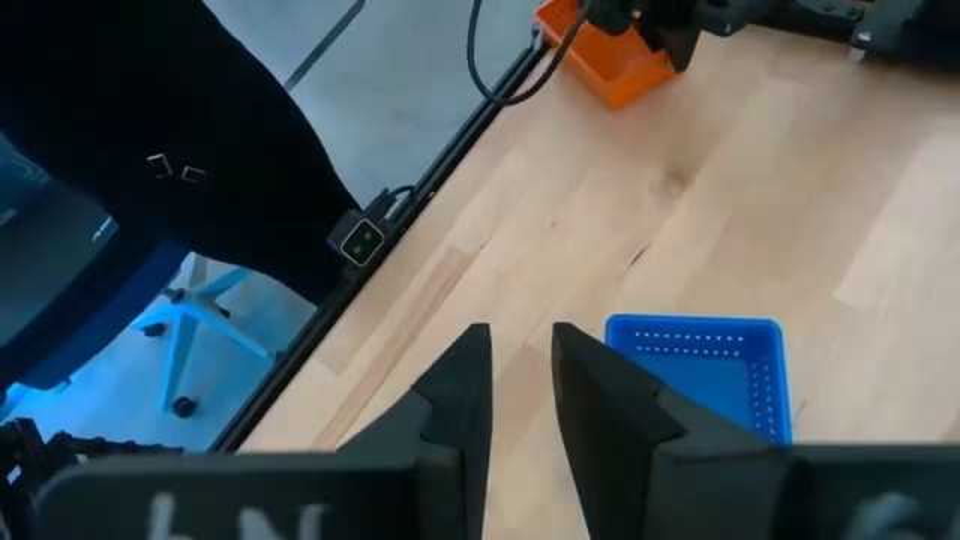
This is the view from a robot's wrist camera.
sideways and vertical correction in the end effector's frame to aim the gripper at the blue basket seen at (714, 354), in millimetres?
Right 174 millimetres / down 141 millimetres
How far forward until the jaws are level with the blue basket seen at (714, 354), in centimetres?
23.4 centimetres
